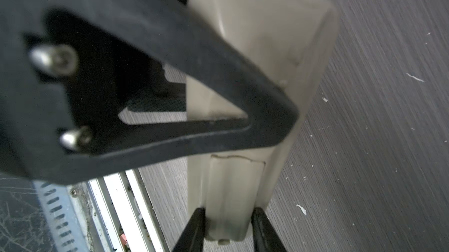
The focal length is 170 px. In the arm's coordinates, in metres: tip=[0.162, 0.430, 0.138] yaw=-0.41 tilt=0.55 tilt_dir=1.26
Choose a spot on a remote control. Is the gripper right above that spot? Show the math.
Remote control: at (259, 45)
Going straight down, the gripper lands at: (227, 215)
Error right in the picture ≈ 0.012 m
Error up in the picture ≈ 0.067 m
Picture right, in the arm's axes = (cos(yaw), sin(yaw)) = (cos(-0.41), sin(-0.41)) = (0.917, -0.399)
Picture up, in the arm's axes = (-sin(yaw), cos(yaw)) = (0.399, 0.917)
Move = error right × picture right + error up × picture up = 0.012 × (0.917, -0.399) + 0.067 × (0.399, 0.917) = (0.038, 0.057) m
Target = tip + move = (0.162, 0.430) + (0.038, 0.057) = (0.200, 0.487) m
Distance to move = √(0.038² + 0.057²) = 0.069 m
Lined up (within 0.02 m)? 0.069 ≥ 0.02, so no
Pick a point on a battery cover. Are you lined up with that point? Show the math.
Battery cover: at (234, 188)
Going straight down, the gripper lands at: (227, 215)
Error right in the picture ≈ 0.004 m
Error up in the picture ≈ 0.019 m
Picture right, in the arm's axes = (cos(yaw), sin(yaw)) = (cos(-0.41), sin(-0.41)) = (0.917, -0.399)
Picture up, in the arm's axes = (-sin(yaw), cos(yaw)) = (0.399, 0.917)
Move = error right × picture right + error up × picture up = 0.004 × (0.917, -0.399) + 0.019 × (0.399, 0.917) = (0.011, 0.016) m
Target = tip + move = (0.162, 0.430) + (0.011, 0.016) = (0.173, 0.446) m
Distance to move = √(0.011² + 0.016²) = 0.019 m
Lined up (within 0.02 m)? 0.019 < 0.02, so yes
